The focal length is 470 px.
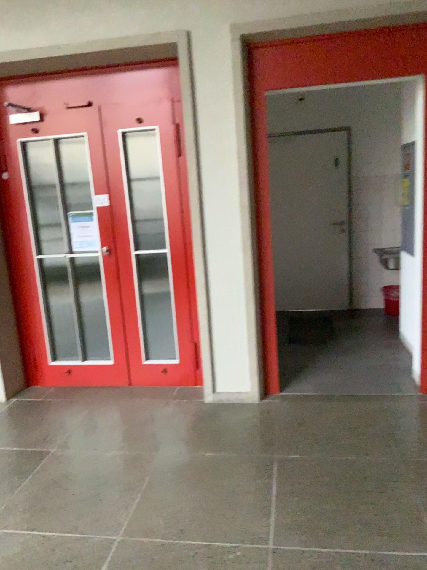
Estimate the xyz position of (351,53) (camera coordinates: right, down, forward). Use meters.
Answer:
(0.86, -1.40, 2.93)

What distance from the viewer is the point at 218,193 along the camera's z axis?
311 centimetres

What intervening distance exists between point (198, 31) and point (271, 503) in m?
2.72

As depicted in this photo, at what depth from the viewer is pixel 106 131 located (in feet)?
11.1

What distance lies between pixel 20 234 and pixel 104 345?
1.07 meters

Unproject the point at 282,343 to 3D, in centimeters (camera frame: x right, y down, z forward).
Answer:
(67, 61, 450)

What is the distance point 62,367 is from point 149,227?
53.3 inches

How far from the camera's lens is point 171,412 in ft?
10.8

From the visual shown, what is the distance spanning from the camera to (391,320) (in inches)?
187

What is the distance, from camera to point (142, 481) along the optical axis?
2496mm

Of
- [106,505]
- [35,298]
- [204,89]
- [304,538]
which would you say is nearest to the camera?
[304,538]

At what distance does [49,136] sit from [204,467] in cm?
253

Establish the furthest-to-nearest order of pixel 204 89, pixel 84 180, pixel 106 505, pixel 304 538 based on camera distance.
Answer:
1. pixel 84 180
2. pixel 204 89
3. pixel 106 505
4. pixel 304 538

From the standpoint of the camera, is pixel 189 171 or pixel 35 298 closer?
pixel 189 171

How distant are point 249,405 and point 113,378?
3.71 ft

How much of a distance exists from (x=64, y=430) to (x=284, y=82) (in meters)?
2.67

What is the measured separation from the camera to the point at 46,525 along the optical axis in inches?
87.0

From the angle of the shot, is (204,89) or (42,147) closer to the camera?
(204,89)

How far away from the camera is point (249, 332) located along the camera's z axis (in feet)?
10.9

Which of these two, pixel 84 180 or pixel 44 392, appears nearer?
pixel 84 180

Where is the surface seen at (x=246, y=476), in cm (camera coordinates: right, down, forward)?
(18, 104, 248)

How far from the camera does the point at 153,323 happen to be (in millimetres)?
3711

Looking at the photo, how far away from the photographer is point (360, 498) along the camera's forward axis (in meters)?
2.24
